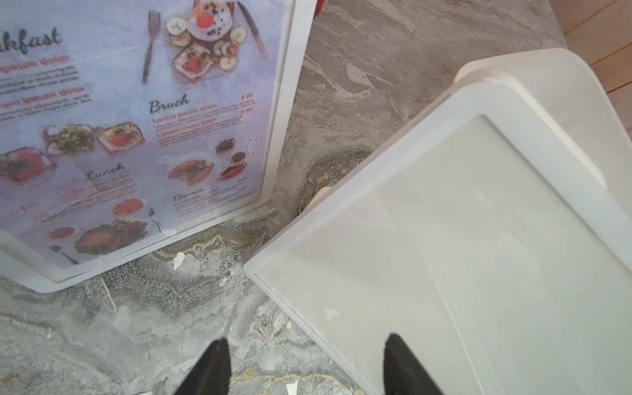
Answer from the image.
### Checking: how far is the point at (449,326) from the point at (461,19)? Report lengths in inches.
16.3 in

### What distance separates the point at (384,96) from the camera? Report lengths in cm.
35.0 cm

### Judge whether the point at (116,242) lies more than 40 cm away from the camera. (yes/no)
no

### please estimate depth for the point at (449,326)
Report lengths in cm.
16.9 cm

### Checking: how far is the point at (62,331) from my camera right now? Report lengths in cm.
21.2 cm

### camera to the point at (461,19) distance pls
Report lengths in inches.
16.9 in

